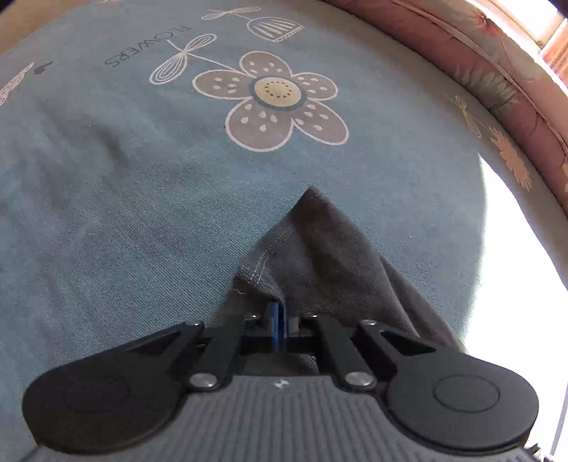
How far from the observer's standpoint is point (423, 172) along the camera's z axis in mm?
235

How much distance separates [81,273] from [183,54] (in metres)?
0.253

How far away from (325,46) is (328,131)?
7.47 inches

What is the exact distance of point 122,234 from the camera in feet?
0.507

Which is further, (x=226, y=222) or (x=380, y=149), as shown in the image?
(x=380, y=149)

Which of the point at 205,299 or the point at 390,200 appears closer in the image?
the point at 205,299

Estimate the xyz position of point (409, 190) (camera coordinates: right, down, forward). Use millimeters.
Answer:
(117, -45, 220)

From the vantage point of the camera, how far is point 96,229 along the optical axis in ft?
0.496

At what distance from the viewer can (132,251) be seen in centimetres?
15.2

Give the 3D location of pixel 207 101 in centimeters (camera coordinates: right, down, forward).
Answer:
(-6.7, -12.5, 21.0)

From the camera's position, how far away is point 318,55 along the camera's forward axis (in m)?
0.281

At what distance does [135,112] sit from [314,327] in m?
0.226

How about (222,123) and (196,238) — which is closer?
(196,238)

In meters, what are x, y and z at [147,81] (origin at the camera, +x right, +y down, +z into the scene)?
(-0.135, -0.159, 0.207)

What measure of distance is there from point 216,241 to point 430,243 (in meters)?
0.174

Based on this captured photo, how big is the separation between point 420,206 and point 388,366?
193 mm

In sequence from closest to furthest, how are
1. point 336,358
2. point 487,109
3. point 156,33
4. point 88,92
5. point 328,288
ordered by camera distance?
point 336,358, point 328,288, point 88,92, point 156,33, point 487,109

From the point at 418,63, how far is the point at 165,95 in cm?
44.7

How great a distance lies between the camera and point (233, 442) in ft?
0.125

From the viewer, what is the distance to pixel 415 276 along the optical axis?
187 mm

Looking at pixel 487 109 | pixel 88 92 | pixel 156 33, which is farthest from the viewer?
pixel 487 109

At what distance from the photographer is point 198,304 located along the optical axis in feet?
0.492

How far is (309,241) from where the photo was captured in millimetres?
160
